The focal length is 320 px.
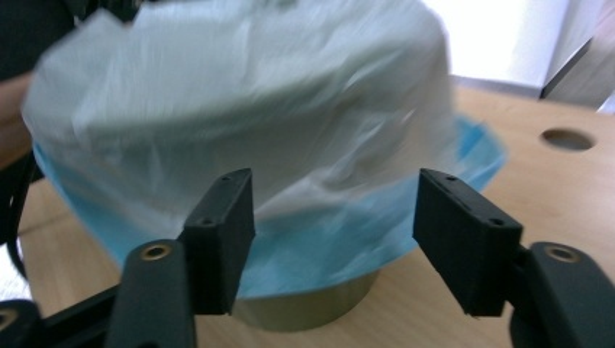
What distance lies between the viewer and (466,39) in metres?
1.643

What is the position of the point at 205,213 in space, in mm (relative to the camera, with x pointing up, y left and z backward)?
(-10, 25, -76)

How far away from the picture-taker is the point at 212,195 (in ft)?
0.282

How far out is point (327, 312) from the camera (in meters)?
0.229

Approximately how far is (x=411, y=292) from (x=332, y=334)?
70mm

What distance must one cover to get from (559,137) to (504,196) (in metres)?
0.140

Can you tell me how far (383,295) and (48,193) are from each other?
474 millimetres

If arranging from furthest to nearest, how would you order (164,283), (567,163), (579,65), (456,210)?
(579,65)
(567,163)
(456,210)
(164,283)

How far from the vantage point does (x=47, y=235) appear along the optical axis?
1.227 ft

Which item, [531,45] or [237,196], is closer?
[237,196]

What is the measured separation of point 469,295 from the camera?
75 mm

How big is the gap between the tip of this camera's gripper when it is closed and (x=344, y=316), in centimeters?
16.6

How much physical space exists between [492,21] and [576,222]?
5.291ft

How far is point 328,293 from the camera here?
215 mm

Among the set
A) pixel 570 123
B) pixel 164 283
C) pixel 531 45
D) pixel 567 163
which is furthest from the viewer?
pixel 531 45

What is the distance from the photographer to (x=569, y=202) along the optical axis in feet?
0.956

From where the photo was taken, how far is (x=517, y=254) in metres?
0.070

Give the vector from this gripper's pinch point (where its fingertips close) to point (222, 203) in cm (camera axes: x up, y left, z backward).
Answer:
(-0.1, 3.0, 3.2)

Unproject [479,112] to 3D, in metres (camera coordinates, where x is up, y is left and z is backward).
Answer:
(0.085, -0.240, -0.436)

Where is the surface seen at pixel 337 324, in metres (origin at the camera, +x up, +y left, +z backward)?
(-0.114, -0.023, -0.237)

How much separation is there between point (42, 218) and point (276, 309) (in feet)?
1.219

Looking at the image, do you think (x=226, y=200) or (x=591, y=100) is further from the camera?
(x=591, y=100)

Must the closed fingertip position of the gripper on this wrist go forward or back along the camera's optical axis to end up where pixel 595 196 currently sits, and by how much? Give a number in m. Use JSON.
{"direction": "forward", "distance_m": 0.179}

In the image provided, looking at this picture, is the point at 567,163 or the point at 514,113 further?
the point at 514,113

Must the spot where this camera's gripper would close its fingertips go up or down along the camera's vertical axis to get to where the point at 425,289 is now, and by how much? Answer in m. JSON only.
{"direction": "down", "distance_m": 0.085}

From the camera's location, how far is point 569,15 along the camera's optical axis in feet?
4.579

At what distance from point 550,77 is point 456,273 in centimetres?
194.5
